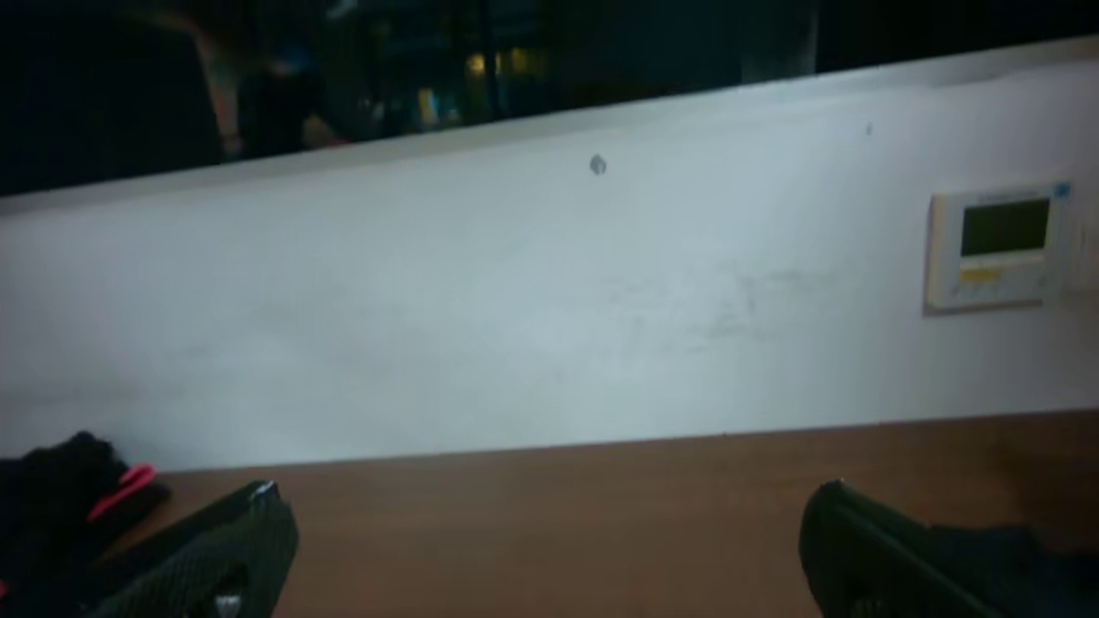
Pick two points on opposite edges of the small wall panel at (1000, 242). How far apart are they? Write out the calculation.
Real size ≈ 12.7 cm
Edges: (994, 190), (1008, 306)
Size in the image = √((1008 - 994)² + (306 - 190)²) = 117 px
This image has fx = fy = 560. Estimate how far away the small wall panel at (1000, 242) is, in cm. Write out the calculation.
Distance = focal length × real size / size in the image = 560 × 12.7 / 117 = 60.8 cm
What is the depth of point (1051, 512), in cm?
48.4
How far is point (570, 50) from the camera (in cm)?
58.7
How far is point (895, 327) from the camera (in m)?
0.623
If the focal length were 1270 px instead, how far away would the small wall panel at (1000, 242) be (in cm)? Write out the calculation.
Distance = focal length × real size / size in the image = 1270 × 12.7 / 117 = 137.9 cm
